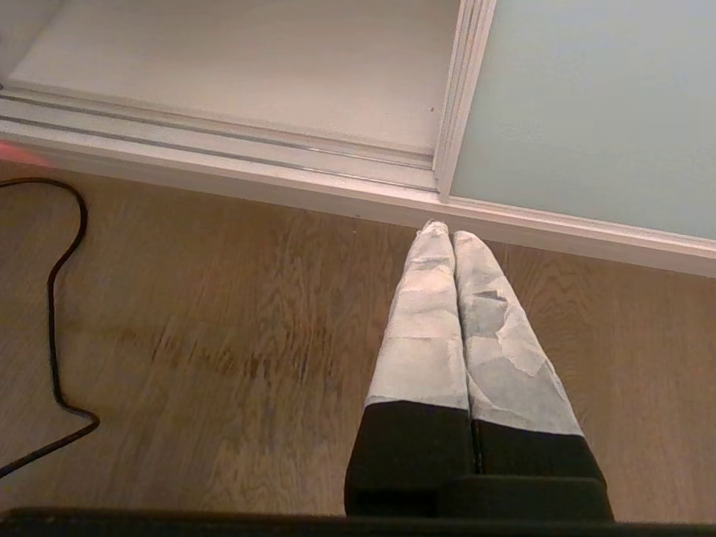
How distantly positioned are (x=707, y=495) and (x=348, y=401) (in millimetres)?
543

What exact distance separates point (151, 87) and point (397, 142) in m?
0.437

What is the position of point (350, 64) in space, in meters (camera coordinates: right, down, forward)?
(-0.013, -0.374, 0.880)

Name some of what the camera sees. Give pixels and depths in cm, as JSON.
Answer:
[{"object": "matte sliding wardrobe door", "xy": [670, 112], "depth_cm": 52.2}]

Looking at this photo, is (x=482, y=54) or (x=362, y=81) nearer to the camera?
(x=482, y=54)

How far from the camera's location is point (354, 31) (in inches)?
35.89

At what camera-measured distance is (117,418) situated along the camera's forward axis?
70.3 centimetres

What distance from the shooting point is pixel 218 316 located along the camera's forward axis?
0.765 meters

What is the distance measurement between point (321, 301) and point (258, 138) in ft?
0.985

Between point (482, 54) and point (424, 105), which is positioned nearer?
point (482, 54)

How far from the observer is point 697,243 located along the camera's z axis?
0.724m

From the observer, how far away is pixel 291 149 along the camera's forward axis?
819 mm

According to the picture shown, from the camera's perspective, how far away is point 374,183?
79.3 cm

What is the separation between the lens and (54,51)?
35.10 inches

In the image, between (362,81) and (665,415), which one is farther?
(362,81)

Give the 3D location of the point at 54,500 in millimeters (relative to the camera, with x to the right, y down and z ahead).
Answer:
(-375, 288, 627)

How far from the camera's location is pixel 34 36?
2.948 feet

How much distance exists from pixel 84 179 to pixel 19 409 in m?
0.387
